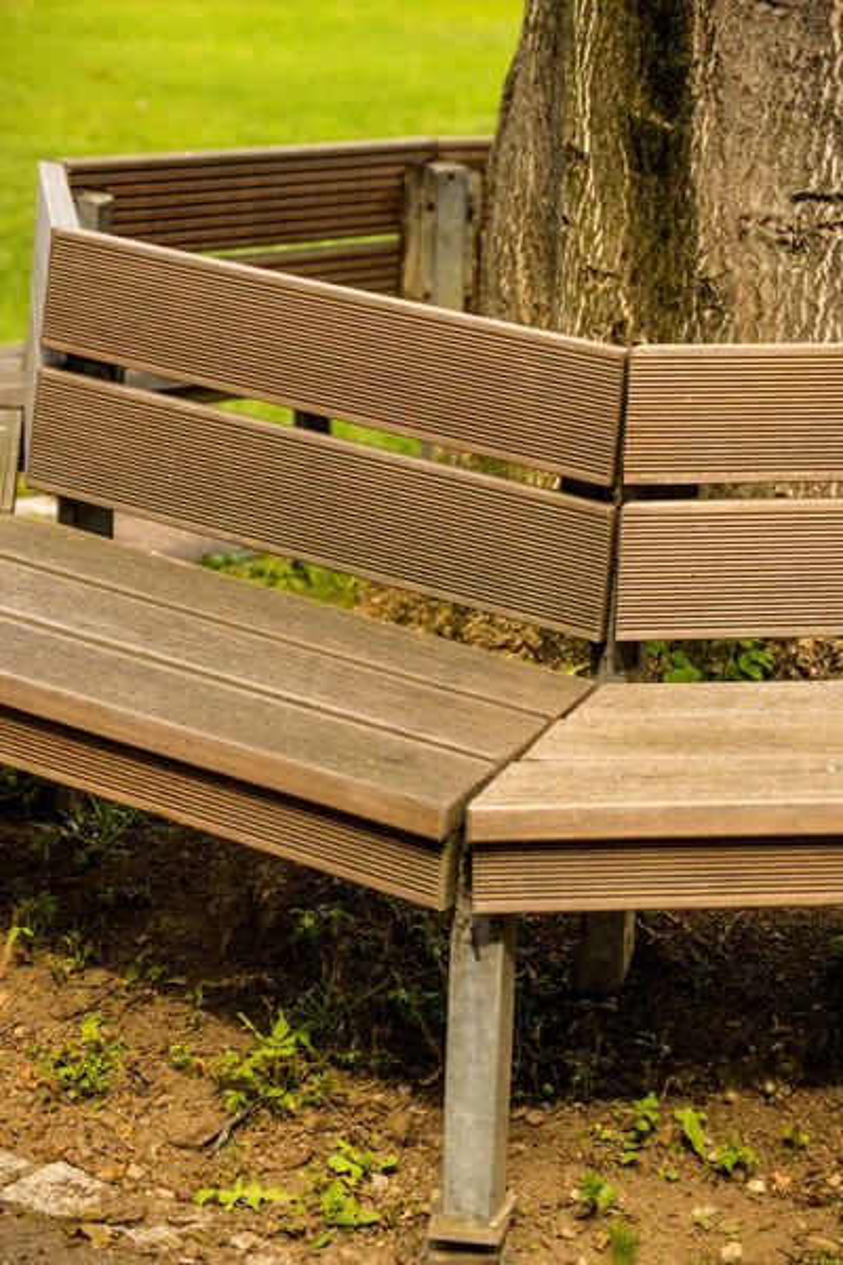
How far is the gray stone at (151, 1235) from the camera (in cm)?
622.9
